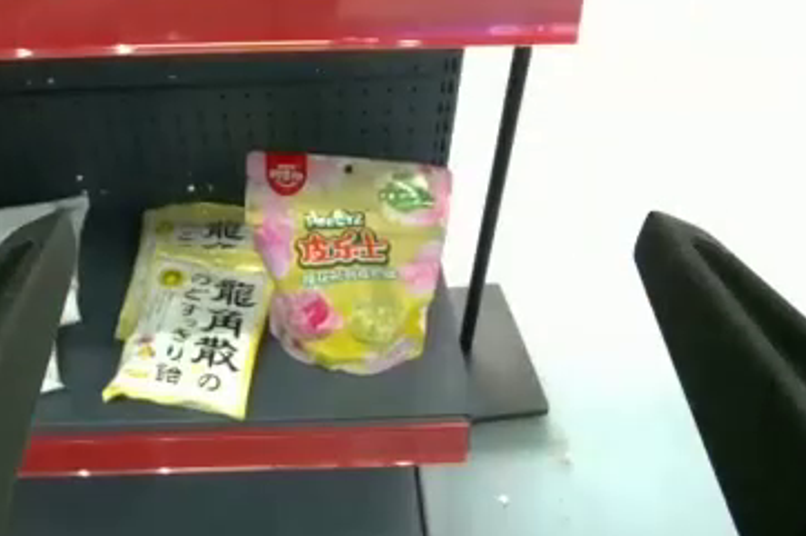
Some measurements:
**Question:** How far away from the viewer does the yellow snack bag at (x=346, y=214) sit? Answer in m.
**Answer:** Along the camera's viewing axis, the yellow snack bag at (x=346, y=214) is 0.607 m out.

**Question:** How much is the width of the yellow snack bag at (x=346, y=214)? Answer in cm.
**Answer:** The estimated width of the yellow snack bag at (x=346, y=214) is 15.3 cm.

